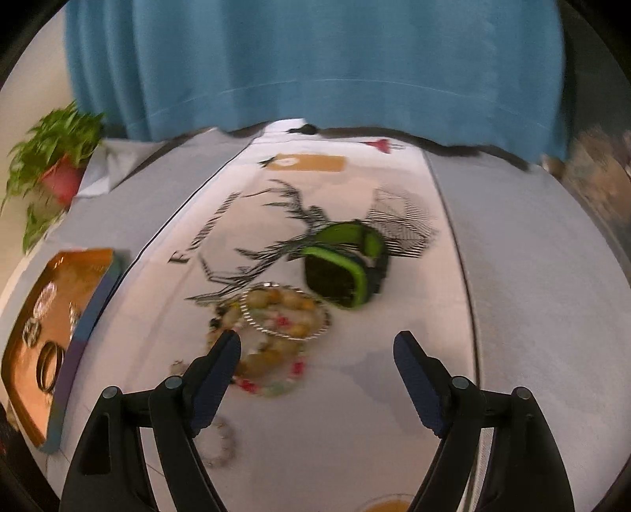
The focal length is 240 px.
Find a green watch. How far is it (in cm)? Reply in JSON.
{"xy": [345, 256], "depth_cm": 14.1}
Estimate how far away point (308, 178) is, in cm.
29.5
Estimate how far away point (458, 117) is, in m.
0.276
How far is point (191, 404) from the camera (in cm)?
6.1
